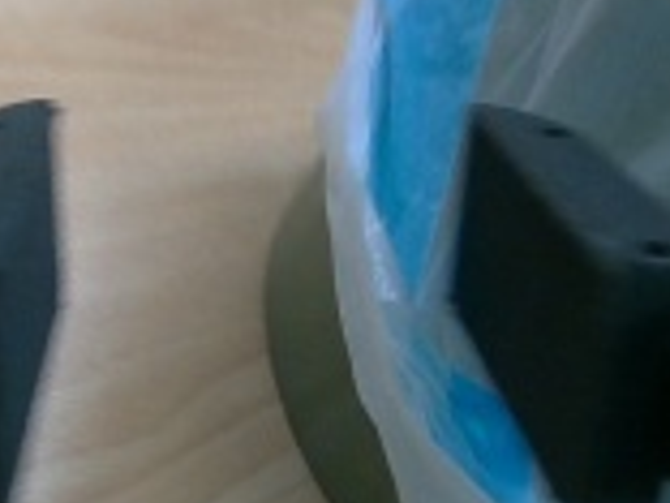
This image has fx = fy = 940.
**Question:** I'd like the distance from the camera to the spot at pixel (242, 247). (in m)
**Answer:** The camera is 0.24 m from the spot at pixel (242, 247).

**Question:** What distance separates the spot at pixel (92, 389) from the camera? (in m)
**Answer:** Its depth is about 0.20 m.

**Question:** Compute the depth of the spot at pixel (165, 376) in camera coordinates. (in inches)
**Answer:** It's about 8 in away.

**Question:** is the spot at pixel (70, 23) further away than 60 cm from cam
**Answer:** no

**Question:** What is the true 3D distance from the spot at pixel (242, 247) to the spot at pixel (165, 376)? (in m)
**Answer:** roughly 0.05 m

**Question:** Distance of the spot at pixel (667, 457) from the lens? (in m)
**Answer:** About 0.09 m from the camera.

